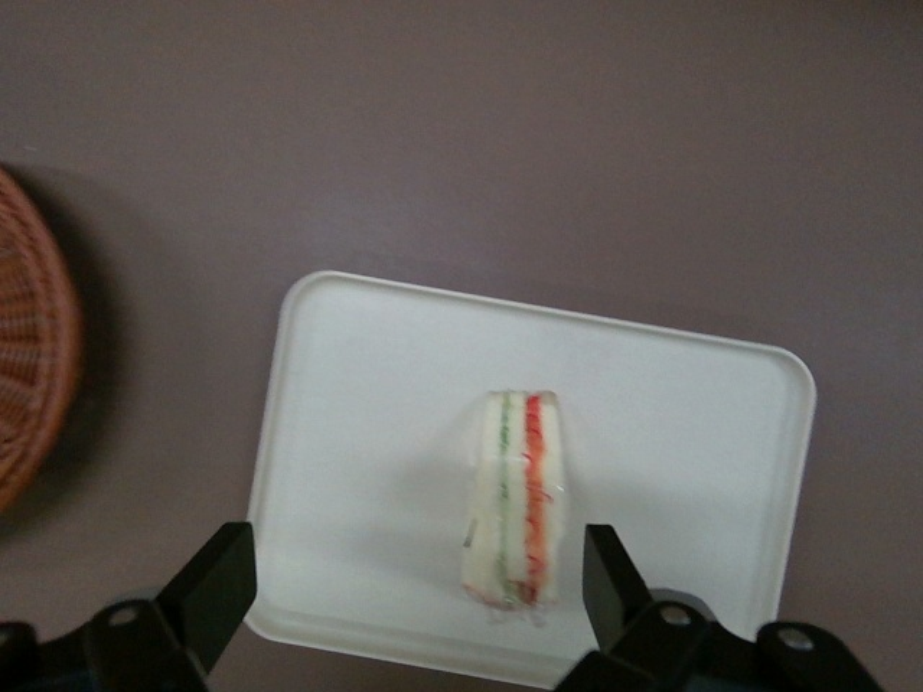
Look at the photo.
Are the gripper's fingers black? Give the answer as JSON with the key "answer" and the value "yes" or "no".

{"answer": "yes"}

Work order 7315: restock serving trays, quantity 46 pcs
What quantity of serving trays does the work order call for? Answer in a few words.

46 pcs

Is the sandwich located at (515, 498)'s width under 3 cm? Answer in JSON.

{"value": false}

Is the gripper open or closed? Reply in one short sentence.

The gripper is open.

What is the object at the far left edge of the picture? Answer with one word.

Basket

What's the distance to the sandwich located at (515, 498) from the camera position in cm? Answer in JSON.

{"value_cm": 33.2}

